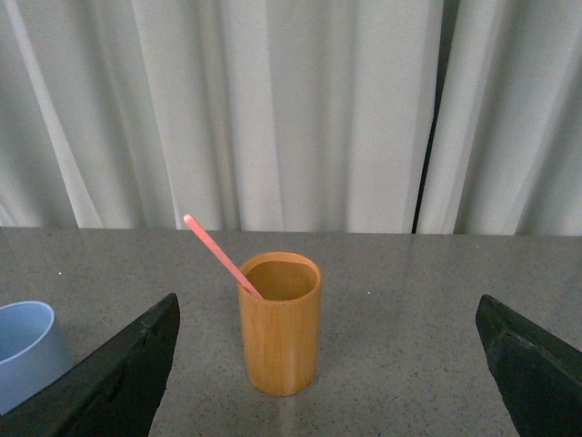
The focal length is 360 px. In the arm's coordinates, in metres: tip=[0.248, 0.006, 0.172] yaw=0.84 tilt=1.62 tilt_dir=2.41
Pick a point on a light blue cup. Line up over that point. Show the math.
Light blue cup: at (35, 352)
Going straight down, the gripper lands: below the picture
Gap right in the picture ≈ -0.233 m
Gap up in the picture ≈ 0.142 m
Picture right, in the arm's axes = (cos(yaw), sin(yaw)) = (cos(0.84), sin(0.84)) = (0.667, 0.745)
Picture up, in the arm's axes = (-sin(yaw), cos(yaw)) = (-0.745, 0.667)
Move = gap right · picture right + gap up · picture up = -0.233 · (0.667, 0.745) + 0.142 · (-0.745, 0.667) = (-0.261, -0.079) m
Goal = tip + move = (0.248, 0.006) + (-0.261, -0.079) = (-0.013, -0.073) m
Length of the move = √((-0.261)² + (-0.079)²) = 0.273 m
Lined up to begin with (within 0.02 m)? 0.273 ≥ 0.02, so no
